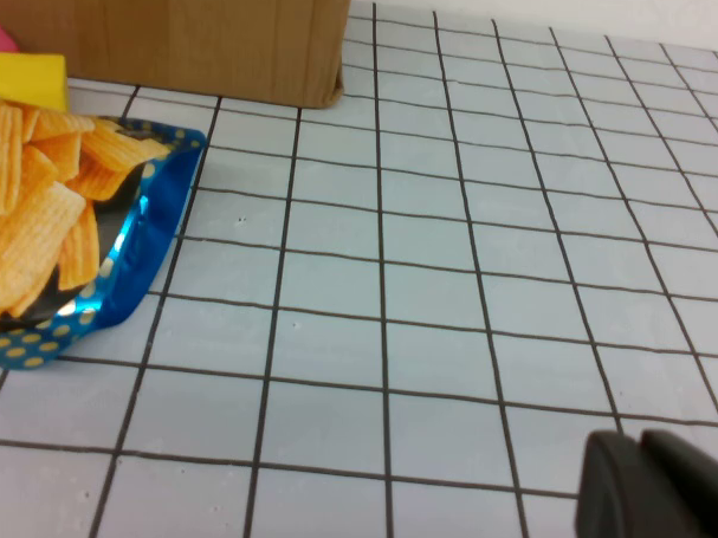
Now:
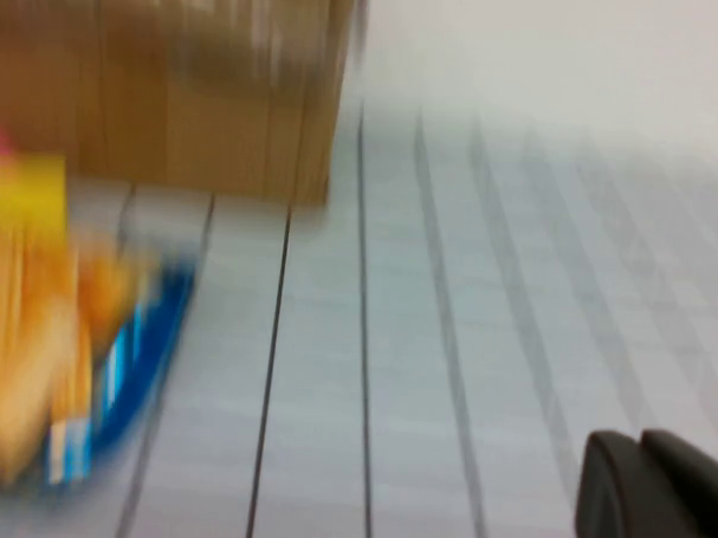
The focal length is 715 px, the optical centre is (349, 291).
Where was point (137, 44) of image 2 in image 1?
out of view
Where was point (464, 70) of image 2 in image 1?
out of view
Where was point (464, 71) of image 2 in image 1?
out of view
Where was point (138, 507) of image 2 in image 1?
[153, 380]
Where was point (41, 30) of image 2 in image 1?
out of view
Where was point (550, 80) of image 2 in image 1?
out of view
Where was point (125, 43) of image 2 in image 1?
out of view
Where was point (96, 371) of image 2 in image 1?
[103, 242]
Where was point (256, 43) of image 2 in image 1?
out of view
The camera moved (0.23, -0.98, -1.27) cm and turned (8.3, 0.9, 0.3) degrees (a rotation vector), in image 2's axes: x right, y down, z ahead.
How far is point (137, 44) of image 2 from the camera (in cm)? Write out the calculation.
In image 1: out of view, so can't triangulate
Depth ≈ 37.3 cm
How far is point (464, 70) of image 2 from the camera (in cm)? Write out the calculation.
In image 1: out of view, so can't triangulate
Depth ≈ 57.6 cm
